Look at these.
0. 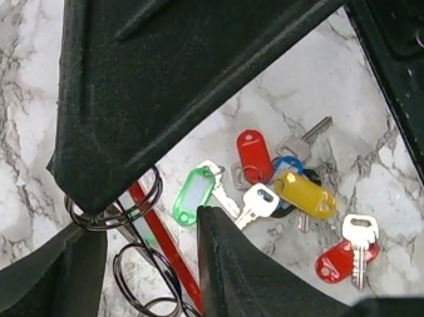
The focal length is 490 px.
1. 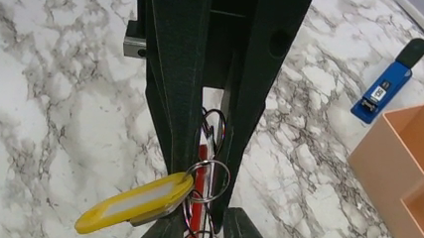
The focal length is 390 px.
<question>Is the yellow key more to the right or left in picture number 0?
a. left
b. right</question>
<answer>b</answer>
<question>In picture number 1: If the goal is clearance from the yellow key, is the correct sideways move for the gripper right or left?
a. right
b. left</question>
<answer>a</answer>
